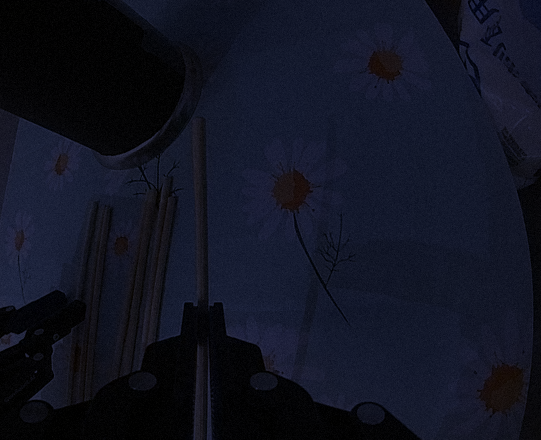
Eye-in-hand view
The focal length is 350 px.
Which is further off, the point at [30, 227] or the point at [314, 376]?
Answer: the point at [30, 227]
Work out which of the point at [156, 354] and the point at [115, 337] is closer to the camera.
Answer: the point at [156, 354]
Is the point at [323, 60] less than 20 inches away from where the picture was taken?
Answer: yes
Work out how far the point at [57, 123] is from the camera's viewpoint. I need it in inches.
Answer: around 7.3 inches
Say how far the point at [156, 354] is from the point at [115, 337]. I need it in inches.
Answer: around 6.3 inches
